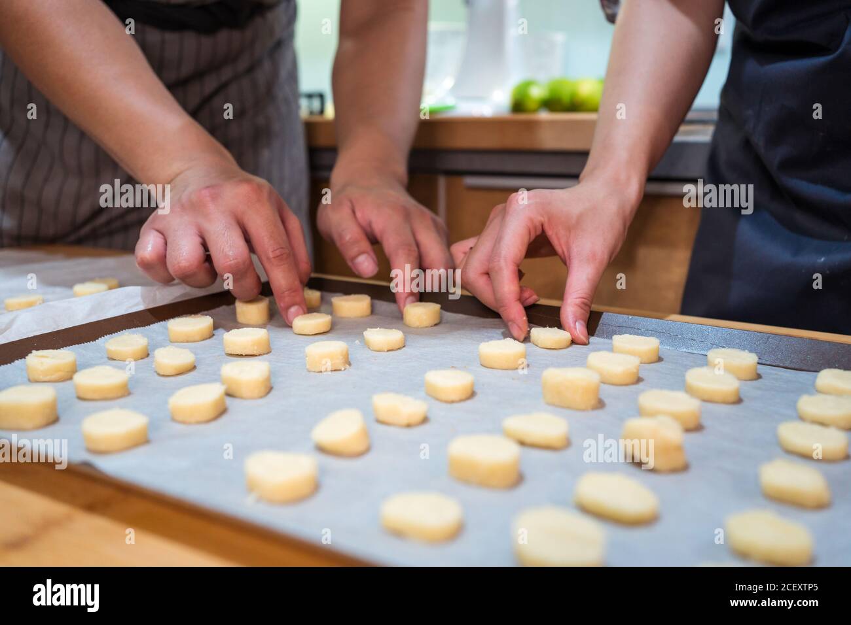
[request] What distance is the raw cookie dough round located at (x=558, y=538) from the camera at?
[reply] approximately 44.5 cm
[request] Work out how long the raw cookie dough round located at (x=558, y=538) is.
[reply] approximately 3.8 cm
